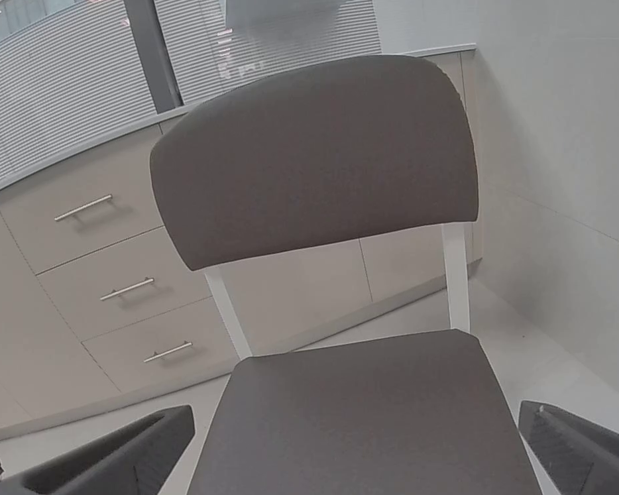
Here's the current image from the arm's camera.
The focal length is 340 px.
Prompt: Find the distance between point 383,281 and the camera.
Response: Approx. 101.3 centimeters

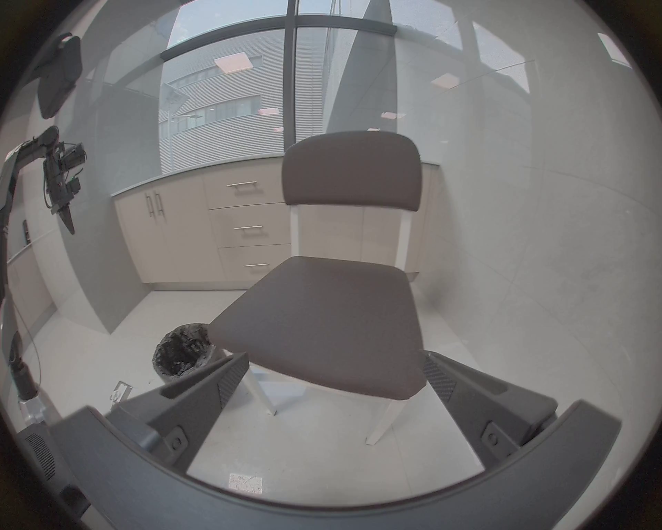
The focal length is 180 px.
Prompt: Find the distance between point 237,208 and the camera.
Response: Approx. 83.5 centimeters

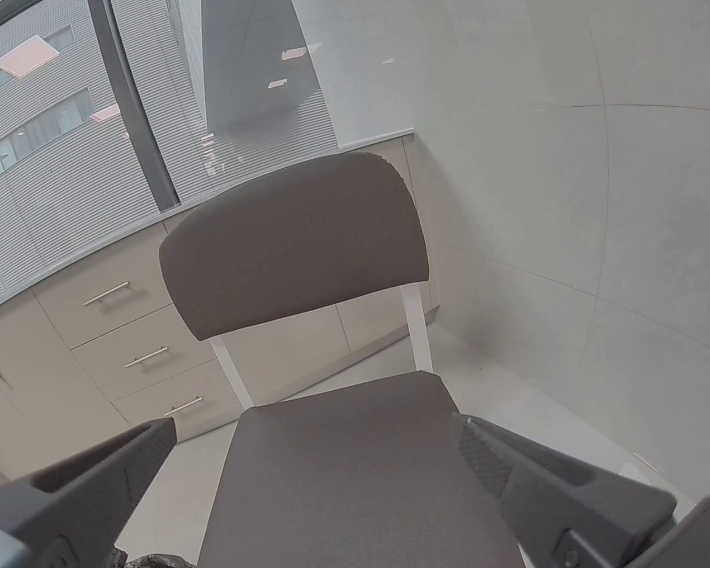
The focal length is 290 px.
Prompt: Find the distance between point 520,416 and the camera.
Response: Approx. 78.6 centimeters

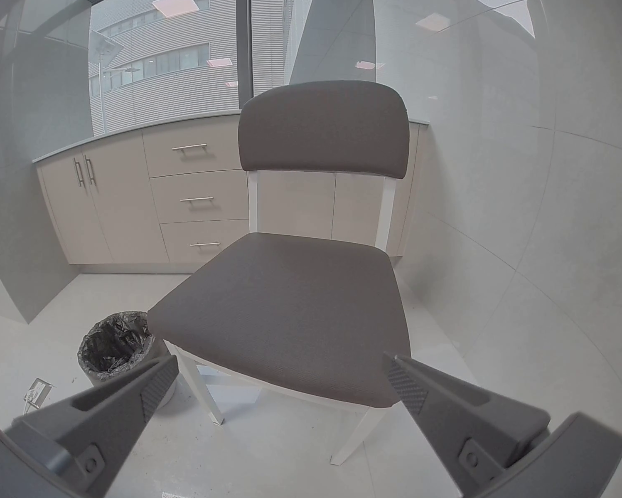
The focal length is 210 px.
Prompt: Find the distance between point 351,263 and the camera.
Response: Approx. 42.8 centimeters

